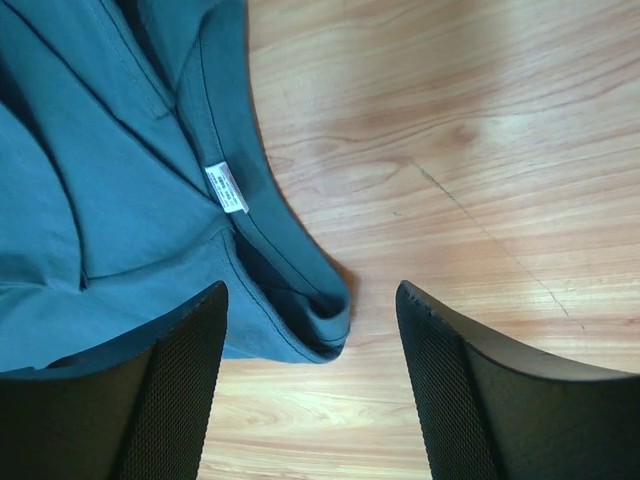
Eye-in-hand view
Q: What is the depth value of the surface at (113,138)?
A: 0.20 meters.
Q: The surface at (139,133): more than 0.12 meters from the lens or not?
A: Yes.
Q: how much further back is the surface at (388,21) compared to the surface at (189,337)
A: 0.05 meters.
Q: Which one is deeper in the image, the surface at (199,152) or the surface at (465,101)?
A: The surface at (199,152).
